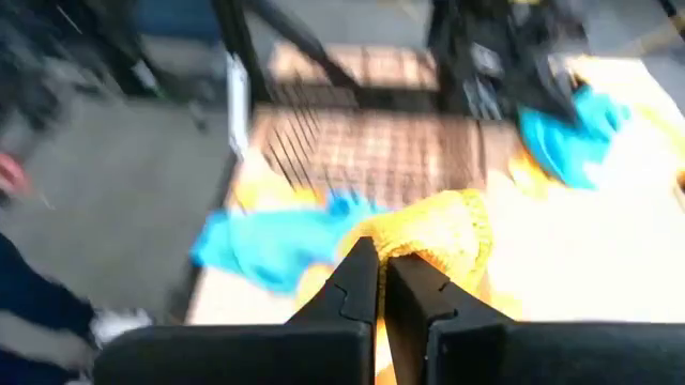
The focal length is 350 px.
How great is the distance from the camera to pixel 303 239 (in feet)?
1.521

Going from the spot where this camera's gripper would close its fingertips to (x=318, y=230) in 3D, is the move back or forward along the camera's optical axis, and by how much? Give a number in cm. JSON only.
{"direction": "forward", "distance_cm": 36.0}

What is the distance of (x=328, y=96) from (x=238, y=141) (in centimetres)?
19.1

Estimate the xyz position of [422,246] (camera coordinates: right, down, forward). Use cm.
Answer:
(2.0, 1.5, 9.7)

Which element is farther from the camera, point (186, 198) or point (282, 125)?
point (186, 198)

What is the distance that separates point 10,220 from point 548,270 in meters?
1.890

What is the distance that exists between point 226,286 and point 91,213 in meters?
1.274

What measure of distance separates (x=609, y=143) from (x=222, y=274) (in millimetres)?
638

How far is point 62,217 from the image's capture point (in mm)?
1394

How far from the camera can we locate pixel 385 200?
555mm

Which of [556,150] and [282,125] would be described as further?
[282,125]

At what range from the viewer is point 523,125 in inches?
22.80

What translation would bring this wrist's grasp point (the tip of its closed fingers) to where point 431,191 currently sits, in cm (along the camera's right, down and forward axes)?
(12.1, -2.2, 45.3)

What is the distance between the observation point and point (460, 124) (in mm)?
638

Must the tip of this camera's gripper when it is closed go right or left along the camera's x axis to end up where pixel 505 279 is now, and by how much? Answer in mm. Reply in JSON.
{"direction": "right", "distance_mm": 207}

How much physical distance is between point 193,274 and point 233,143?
241mm

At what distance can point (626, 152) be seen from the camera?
584 mm

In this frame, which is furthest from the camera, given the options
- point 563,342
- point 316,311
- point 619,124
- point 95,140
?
point 95,140

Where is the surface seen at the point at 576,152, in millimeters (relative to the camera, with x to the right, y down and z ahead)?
(360, -66, 549)

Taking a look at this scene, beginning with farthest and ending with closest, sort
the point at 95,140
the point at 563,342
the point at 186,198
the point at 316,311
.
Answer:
the point at 95,140 > the point at 186,198 > the point at 316,311 > the point at 563,342

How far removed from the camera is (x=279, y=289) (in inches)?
18.56

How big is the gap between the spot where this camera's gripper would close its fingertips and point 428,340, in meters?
0.050

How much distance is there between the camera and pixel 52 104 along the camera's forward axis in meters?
1.719

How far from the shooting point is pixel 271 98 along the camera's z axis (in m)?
0.680

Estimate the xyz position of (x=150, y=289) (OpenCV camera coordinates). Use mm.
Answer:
(-714, 341, 1235)

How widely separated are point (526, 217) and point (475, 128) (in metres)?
0.188
